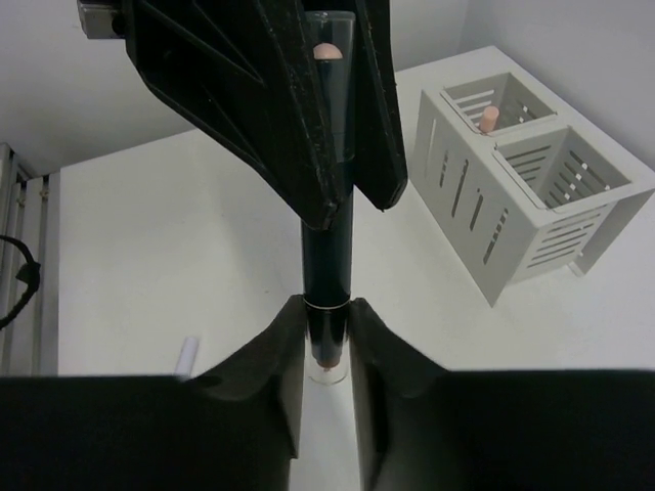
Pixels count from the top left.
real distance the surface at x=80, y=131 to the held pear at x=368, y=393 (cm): No held pear in view.
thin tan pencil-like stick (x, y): Thin tan pencil-like stick not found.
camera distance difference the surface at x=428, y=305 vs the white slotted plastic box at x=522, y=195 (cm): 9
